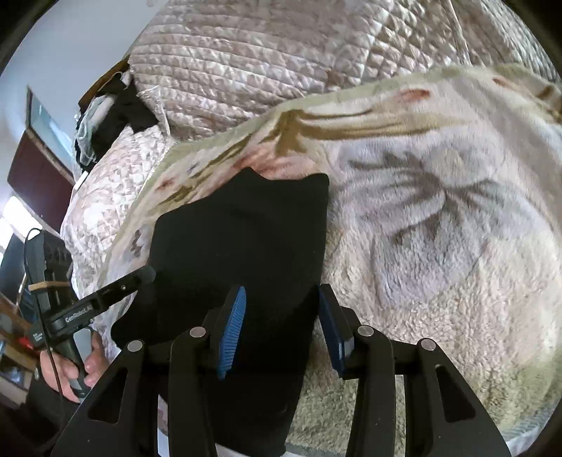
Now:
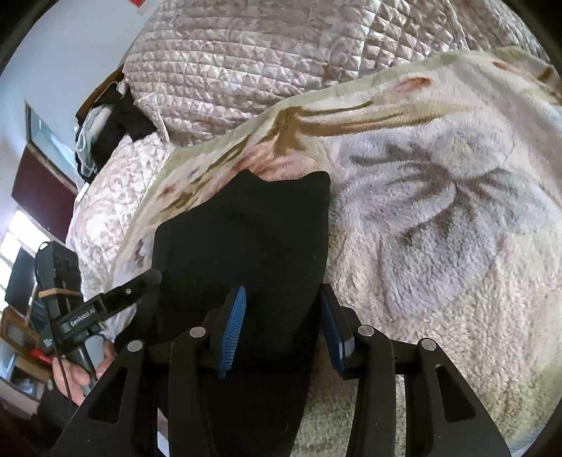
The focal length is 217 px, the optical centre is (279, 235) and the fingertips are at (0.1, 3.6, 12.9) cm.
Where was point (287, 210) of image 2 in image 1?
[289, 207]
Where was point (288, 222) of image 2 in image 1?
[289, 218]
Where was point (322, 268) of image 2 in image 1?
[320, 265]
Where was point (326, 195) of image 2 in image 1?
[325, 196]
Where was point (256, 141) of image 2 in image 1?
[258, 140]
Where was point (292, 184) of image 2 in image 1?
[292, 184]
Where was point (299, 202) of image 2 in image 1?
[300, 200]
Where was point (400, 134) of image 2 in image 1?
[397, 143]
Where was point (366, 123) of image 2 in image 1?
[366, 130]
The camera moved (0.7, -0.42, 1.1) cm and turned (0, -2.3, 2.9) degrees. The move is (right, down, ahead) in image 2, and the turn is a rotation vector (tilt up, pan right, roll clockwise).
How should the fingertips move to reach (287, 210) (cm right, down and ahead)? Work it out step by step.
Match in image 1: (289, 207)
Lens distortion: small
Without the rotation = (289, 207) rotated by (0, 2.3, -2.9) degrees = (296, 206)
Shift in x = 296 − 287 = 9 px, too small to triangulate
Estimated depth ≈ 14.7 cm
Right of the camera = (x − centre x) × depth / focal length = (287 − 279) × 14.7 / 217 = 0.5 cm
Down from the camera = (y − centre y) × depth / focal length = (210 − 235) × 14.7 / 217 = -1.7 cm
Offset = (right, down, depth) − fingertips = (0.5, -1.7, 14.7) − (0.1, 3.6, 12.9) = (0.4, -5.3, 1.8) cm
Is that point where the fingertips would close? no
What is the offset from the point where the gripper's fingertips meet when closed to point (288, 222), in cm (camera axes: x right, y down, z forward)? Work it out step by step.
Match in image 1: (289, 218)
Lens distortion: small
Without the rotation = (289, 218) rotated by (0, 2.3, -2.9) degrees = (297, 217)
Shift in x = 297 − 288 = 9 px, too small to triangulate
Estimated depth ≈ 14.0 cm
Right of the camera = (x − centre x) × depth / focal length = (288 − 279) × 14.0 / 217 = 0.6 cm
Down from the camera = (y − centre y) × depth / focal length = (222 − 235) × 14.0 / 217 = -0.8 cm
Offset = (right, down, depth) − fingertips = (0.6, -0.8, 14.0) − (0.1, 3.6, 12.9) = (0.5, -4.4, 1.1) cm
Is that point where the fingertips would close? no
